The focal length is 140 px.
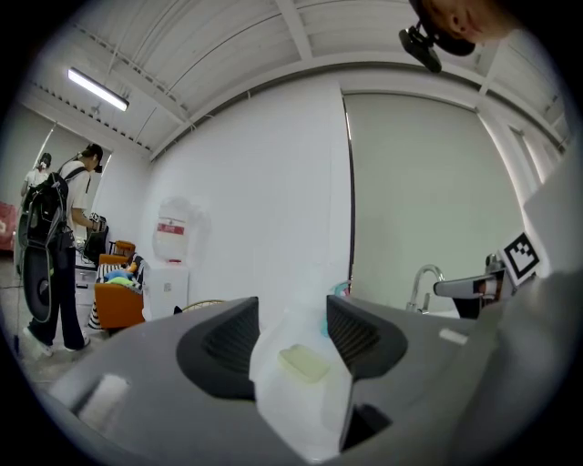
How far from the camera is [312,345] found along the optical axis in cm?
35.0

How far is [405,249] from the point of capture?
597 mm

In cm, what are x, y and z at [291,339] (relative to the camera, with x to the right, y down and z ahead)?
(-0.7, 34.4, 36.8)

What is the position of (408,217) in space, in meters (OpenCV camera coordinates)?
(0.626, -0.081, 0.621)

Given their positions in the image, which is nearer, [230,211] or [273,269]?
[273,269]

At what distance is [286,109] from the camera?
2.926 ft

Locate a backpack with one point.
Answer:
(38, 278)

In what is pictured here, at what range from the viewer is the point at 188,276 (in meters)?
0.830

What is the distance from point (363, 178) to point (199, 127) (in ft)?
7.496

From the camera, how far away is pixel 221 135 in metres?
1.139

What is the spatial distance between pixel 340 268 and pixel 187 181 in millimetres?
1595

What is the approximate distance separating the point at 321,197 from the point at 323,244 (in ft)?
0.749

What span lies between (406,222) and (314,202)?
20.43 inches

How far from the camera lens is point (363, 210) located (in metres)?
0.710

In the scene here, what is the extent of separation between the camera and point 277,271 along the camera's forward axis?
638 millimetres

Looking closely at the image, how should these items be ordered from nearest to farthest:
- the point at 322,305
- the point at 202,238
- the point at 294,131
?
the point at 322,305
the point at 294,131
the point at 202,238

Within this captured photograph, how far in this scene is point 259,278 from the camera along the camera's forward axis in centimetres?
66.4
